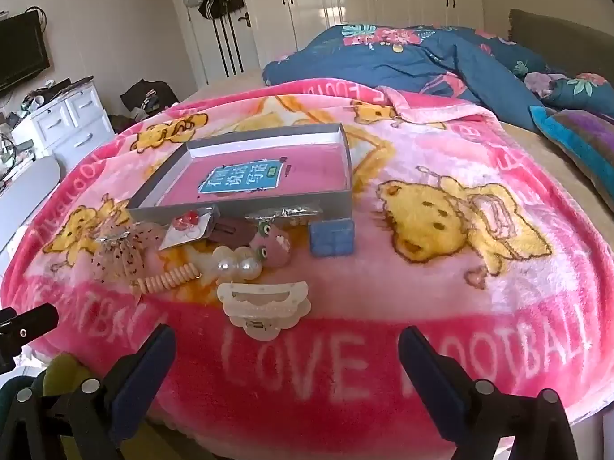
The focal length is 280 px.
> Is the pink round felt charm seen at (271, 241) thinner than 6 centimetres across?
[a] Yes [b] No
[a] Yes
> In terms of width, is the small blue square box seen at (330, 237) larger than 3 centimetres?
[a] Yes [b] No
[a] Yes
> Given the location of the pink round felt charm seen at (271, 241), what camera-frame translation (left/right, up/down, forward/back) would bring the small blue square box seen at (330, 237) to it?
[a] 5.6 centimetres to the right; 0.4 centimetres down; 0.1 centimetres forward [b] 5.6 centimetres to the left; 0.4 centimetres down; 0.1 centimetres forward
[b] 5.6 centimetres to the left; 0.4 centimetres down; 0.1 centimetres forward
